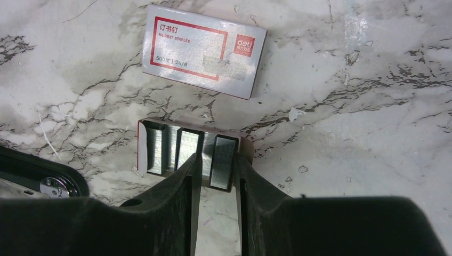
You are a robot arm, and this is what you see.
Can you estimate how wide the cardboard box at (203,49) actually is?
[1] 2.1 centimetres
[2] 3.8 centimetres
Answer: 2
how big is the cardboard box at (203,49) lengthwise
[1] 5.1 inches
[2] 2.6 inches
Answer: 2
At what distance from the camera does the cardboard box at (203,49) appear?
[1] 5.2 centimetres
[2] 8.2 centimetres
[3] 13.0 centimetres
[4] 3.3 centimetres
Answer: 3
